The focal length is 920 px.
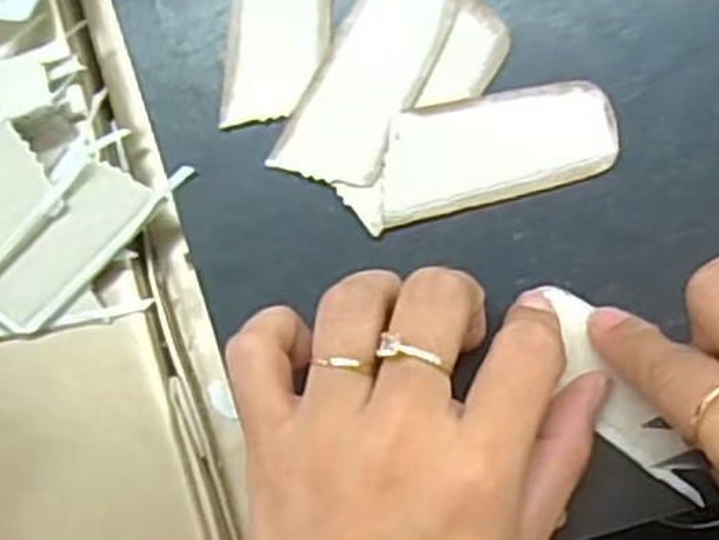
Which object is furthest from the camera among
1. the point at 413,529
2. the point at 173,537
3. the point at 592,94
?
the point at 173,537

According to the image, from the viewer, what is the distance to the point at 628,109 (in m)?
0.276

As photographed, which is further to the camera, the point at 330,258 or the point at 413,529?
the point at 330,258

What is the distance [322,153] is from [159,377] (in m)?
0.097

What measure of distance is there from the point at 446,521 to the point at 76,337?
0.160 meters

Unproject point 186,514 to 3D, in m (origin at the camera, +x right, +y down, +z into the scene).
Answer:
(-0.059, 0.083, 0.310)

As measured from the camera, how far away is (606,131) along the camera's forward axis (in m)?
0.275

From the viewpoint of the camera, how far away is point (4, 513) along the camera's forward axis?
1.053ft

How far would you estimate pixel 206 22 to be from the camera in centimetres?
29.4

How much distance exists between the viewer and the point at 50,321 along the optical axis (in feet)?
1.036

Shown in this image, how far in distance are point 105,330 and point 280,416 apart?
10.0cm

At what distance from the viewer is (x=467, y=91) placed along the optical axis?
0.924 feet

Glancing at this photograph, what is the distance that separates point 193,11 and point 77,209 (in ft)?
0.236

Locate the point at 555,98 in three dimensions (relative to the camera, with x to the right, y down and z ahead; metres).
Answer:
(0.059, -0.051, 0.279)

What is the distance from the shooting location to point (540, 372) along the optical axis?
229mm

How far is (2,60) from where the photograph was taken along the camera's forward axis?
1.053 feet

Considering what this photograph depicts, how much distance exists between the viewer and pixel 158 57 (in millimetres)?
297

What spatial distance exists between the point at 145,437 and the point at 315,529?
0.107m

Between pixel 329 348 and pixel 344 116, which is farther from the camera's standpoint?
pixel 344 116

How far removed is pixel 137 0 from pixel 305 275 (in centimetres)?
10.0

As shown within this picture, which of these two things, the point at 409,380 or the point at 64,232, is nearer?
the point at 409,380

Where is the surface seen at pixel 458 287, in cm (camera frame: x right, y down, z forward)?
(2.6, 0.5, 23.7)

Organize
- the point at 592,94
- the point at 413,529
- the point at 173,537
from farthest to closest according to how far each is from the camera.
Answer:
the point at 173,537
the point at 592,94
the point at 413,529
